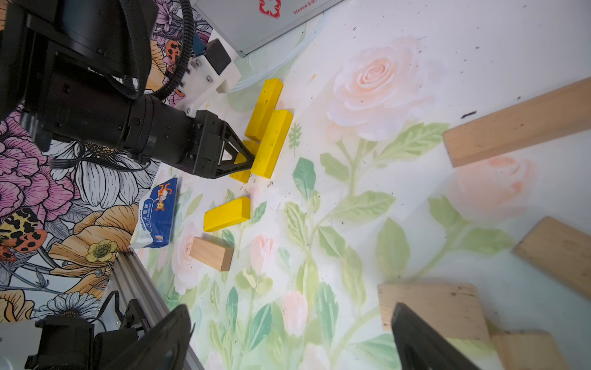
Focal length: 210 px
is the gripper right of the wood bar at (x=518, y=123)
No
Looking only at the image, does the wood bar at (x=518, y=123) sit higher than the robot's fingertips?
Yes
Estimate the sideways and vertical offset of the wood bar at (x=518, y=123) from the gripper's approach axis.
Right by 15.3 cm, up by 6.5 cm
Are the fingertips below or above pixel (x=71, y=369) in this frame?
Above
